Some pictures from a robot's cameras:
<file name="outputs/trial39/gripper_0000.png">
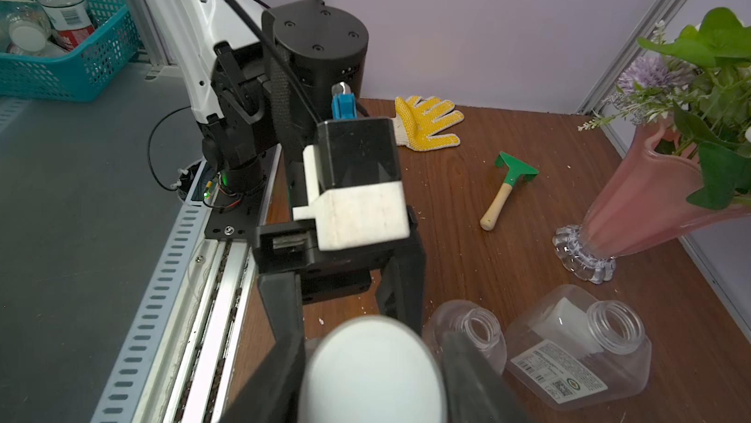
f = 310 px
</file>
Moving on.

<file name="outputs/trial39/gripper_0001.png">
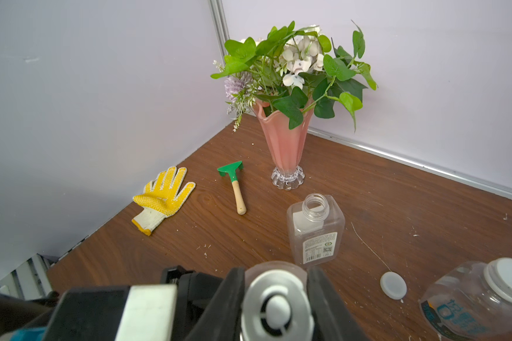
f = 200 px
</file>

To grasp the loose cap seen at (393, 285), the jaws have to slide right.
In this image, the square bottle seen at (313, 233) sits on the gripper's right.
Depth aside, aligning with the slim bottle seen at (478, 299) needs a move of 10.1 inches right and 6.2 inches down.
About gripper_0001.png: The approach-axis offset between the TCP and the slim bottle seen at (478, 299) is 3.5 inches.
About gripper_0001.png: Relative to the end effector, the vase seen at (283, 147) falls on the right.
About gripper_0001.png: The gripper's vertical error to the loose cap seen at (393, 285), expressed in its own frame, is 9.9 inches down.
